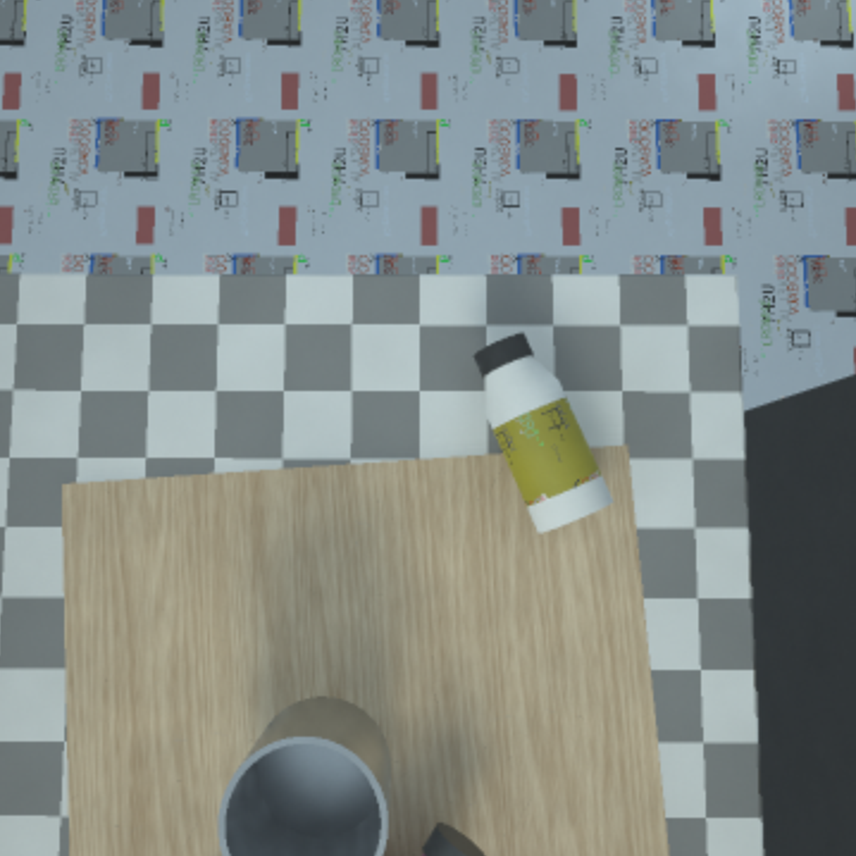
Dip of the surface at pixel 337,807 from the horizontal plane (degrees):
0°
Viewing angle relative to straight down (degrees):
6°
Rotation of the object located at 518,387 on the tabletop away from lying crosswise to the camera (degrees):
67°
